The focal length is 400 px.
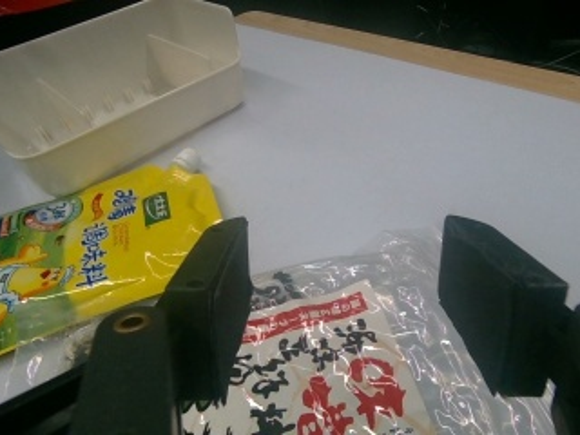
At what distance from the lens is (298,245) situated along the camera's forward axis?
27.8 cm

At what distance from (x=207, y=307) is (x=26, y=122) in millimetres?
432

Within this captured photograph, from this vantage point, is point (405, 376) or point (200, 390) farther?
point (405, 376)

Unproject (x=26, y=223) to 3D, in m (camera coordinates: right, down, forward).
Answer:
(-0.202, 0.005, 0.312)

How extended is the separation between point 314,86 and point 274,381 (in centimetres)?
34.2

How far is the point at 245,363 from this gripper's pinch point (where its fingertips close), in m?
0.107

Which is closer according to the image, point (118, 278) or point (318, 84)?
point (118, 278)

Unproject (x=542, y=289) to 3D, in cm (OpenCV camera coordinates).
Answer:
(4.4, 1.2, 6.5)

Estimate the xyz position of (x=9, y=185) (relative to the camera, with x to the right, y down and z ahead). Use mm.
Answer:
(-266, -30, 389)

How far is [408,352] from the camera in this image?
184mm

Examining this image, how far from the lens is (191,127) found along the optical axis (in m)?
0.396

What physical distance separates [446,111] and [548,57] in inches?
66.21

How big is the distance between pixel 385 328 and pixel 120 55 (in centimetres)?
41.5

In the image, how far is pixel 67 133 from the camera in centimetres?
42.9

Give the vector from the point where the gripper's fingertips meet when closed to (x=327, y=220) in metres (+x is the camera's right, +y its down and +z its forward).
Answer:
(0.013, -0.005, 0.179)

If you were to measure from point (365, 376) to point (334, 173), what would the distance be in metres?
0.185

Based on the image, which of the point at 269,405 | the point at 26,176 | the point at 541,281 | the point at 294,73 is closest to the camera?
the point at 541,281

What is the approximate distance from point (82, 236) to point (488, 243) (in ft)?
0.947

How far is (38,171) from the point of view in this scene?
1.073 ft

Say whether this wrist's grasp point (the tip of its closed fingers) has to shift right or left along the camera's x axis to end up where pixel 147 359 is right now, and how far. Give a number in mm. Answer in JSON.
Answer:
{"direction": "left", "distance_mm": 36}

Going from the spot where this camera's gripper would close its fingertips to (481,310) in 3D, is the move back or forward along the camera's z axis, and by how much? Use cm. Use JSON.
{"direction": "back", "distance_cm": 3.3}

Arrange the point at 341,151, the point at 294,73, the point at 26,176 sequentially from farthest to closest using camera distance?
the point at 294,73
the point at 26,176
the point at 341,151

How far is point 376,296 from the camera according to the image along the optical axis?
0.210 metres

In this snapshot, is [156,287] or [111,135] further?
[111,135]

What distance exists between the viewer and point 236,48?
396 mm

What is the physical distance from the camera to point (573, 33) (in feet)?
5.292

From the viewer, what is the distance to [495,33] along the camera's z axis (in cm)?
172.9
